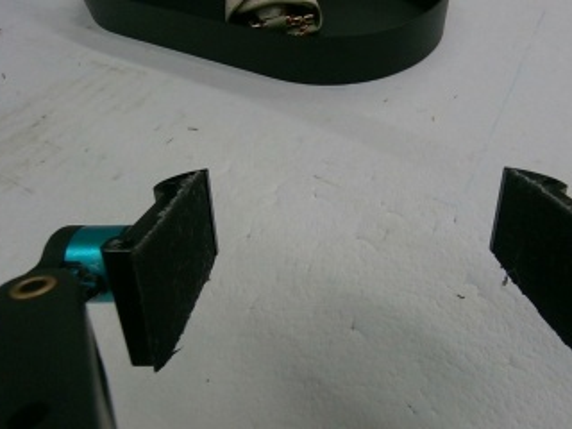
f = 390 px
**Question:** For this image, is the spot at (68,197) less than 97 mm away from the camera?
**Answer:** no

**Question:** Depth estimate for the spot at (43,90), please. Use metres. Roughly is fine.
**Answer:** 0.26 m

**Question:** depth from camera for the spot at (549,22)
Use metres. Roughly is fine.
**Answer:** 0.25 m

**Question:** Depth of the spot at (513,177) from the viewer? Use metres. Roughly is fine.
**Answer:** 0.10 m

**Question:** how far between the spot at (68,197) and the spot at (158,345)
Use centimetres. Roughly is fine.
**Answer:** 14 cm

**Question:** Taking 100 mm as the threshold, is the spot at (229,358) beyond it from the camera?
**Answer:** yes

